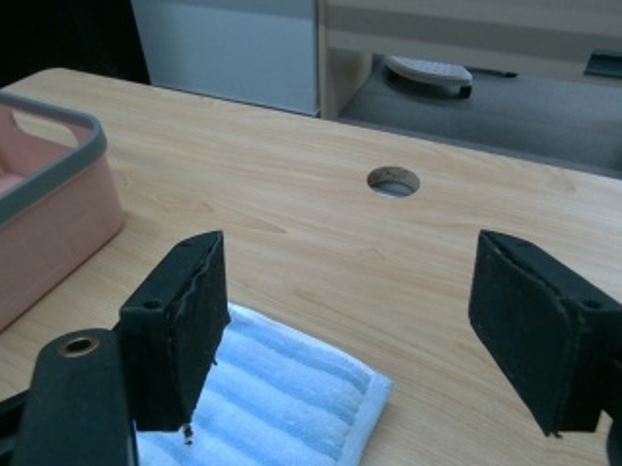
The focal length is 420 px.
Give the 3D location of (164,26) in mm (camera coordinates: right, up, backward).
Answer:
(-525, 743, -1510)

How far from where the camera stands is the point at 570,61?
1.140 meters

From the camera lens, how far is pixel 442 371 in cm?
25.4

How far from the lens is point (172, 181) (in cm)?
40.5

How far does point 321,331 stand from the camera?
0.909 ft

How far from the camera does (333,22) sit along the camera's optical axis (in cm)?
133.8

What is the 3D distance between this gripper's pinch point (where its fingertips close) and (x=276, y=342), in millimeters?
148

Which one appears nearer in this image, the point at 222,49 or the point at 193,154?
the point at 193,154

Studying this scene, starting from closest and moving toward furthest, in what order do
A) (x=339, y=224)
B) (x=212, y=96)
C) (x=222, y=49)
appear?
(x=339, y=224), (x=222, y=49), (x=212, y=96)

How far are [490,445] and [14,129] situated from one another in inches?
17.26

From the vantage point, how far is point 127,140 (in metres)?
0.464

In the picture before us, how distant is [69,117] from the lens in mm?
323

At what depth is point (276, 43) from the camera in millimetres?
1414

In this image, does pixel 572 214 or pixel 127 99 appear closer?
pixel 572 214

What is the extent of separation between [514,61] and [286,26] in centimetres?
70.5

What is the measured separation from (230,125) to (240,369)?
320mm

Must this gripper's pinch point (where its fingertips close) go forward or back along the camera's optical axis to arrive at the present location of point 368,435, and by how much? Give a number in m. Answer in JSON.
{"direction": "forward", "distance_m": 0.100}

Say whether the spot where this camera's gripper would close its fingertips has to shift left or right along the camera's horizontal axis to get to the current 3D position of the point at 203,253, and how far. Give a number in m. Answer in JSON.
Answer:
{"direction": "left", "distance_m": 0.032}

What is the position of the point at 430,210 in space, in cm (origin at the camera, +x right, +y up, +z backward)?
(10.3, 1.9, -36.3)

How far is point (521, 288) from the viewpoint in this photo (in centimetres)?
7.9

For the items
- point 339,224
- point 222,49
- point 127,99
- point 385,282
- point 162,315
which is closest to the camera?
point 162,315

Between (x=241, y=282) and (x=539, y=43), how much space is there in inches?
47.88

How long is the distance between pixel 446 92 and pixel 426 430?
1797 millimetres

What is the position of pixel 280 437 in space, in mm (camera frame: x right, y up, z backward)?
(-15, -103, -212)

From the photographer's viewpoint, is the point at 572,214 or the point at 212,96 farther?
the point at 212,96

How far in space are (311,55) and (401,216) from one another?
119.7 centimetres

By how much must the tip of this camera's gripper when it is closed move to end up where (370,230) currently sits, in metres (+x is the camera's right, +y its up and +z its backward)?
(0.039, 0.009, -0.235)
